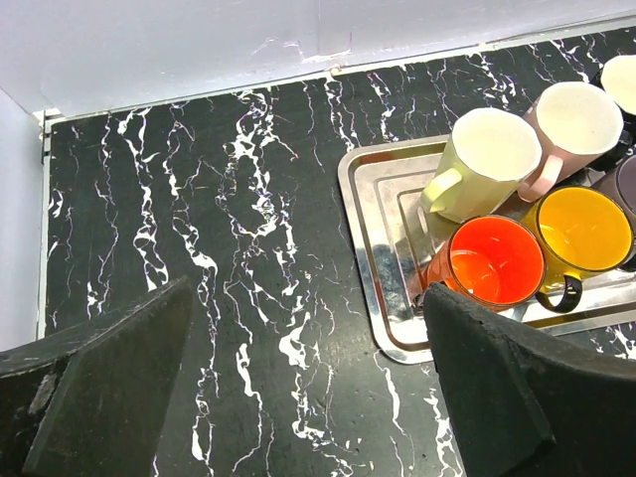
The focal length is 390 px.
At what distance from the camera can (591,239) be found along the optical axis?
393mm

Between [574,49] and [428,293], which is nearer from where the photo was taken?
[428,293]

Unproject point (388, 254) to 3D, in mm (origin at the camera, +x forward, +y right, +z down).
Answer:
(442, 87, 16)

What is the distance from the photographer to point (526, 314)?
1.365 feet

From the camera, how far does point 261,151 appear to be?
493 millimetres

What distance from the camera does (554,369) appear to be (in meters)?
0.07

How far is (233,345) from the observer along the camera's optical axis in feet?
1.34

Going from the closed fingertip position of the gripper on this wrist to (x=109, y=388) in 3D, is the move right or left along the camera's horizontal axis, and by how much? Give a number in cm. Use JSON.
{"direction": "left", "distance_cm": 4.5}

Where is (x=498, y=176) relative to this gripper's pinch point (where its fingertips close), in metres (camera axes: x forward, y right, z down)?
(0.198, 0.170, -0.077)

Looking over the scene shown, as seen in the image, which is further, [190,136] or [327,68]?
[327,68]

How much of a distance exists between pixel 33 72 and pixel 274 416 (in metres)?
0.48

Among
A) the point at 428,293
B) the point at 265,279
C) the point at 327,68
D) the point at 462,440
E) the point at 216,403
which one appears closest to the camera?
the point at 462,440

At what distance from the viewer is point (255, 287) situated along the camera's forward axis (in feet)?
1.41

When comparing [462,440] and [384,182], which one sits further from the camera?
[384,182]

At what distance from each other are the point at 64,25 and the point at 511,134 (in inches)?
18.70

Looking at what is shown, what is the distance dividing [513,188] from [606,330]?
0.20m

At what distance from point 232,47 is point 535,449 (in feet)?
1.71

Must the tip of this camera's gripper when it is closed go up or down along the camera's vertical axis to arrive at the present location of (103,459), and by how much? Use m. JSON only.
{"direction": "down", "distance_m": 0.031}

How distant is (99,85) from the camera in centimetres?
49.2

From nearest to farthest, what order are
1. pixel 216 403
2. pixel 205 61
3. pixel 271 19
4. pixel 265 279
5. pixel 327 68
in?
pixel 216 403, pixel 265 279, pixel 271 19, pixel 205 61, pixel 327 68

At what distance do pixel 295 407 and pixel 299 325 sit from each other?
0.08 m

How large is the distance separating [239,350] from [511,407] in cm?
35.2

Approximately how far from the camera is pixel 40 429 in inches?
2.66

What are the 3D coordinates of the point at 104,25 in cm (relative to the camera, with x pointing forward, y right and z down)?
(42.4, -22.7, -23.7)

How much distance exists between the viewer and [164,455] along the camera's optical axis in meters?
0.37

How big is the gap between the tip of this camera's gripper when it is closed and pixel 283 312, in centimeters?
27.8

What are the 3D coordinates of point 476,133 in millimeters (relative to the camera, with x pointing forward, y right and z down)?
(364, 155, -101)
